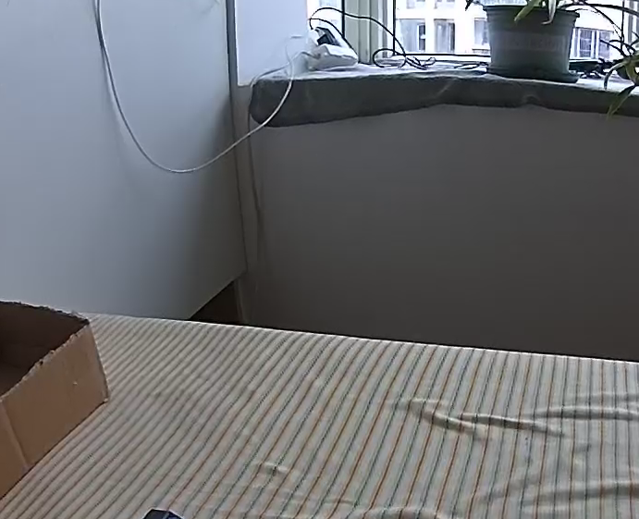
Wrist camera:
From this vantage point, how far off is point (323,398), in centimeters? 38.9 centimeters
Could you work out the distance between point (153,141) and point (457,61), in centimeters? 88.2 centimeters
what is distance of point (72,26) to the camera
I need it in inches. 22.1 inches
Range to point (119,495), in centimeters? 31.2 centimeters
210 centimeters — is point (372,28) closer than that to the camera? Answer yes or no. yes
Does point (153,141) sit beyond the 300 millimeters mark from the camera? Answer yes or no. yes
